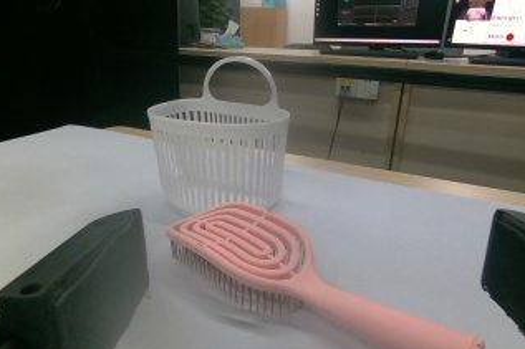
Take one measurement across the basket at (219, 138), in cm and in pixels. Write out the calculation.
True span ≈ 12.2 cm
Edge pixels: (154, 138), (286, 129)
Span in pixels = sqrt((286 - 154)^2 + (138 - 129)^2) = 132 px
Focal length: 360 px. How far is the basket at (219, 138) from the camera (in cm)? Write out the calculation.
Distance = focal length * true span / span in pixels = 360 * 12.2 / 132 = 33.3 cm
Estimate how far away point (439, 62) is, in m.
1.34
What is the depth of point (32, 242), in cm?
30.3
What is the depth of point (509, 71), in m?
1.15
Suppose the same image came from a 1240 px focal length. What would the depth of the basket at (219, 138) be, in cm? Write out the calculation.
Distance = focal length * true span / span in pixels = 1240 * 12.2 / 132 = 114.6 cm
